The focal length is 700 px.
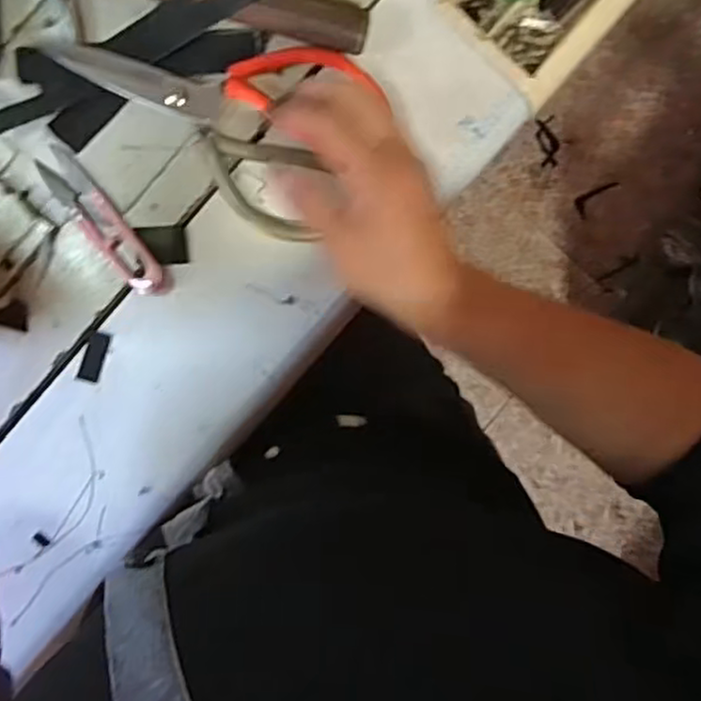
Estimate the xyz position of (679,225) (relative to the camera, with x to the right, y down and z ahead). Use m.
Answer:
(0.531, -0.202, 1.132)

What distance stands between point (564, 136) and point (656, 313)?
0.34 metres

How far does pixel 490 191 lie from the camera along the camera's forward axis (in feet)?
3.90

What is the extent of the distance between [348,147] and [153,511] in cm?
25.6

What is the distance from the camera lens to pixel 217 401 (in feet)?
1.39

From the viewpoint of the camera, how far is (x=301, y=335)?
0.42 metres

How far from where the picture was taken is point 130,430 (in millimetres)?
423

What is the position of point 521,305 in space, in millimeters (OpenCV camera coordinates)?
(87, -23, 360)

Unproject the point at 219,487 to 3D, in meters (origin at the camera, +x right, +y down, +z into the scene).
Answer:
(-0.077, 0.080, 0.411)

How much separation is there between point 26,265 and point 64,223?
0.107 ft

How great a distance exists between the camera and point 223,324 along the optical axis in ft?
1.39

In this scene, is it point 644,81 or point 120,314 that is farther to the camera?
point 644,81

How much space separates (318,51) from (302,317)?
0.513 ft

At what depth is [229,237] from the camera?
416 millimetres

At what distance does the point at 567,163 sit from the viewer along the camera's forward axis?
1.19 m

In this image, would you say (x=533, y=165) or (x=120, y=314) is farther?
(x=533, y=165)

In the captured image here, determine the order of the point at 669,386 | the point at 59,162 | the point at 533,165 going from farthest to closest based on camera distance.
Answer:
the point at 533,165, the point at 59,162, the point at 669,386

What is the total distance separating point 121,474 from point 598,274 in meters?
1.01

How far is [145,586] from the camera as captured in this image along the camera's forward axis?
0.27 m

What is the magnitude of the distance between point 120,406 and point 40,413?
0.05 m

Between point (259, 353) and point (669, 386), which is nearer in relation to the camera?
point (669, 386)

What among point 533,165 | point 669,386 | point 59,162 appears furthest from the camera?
point 533,165

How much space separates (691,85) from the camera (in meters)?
1.19
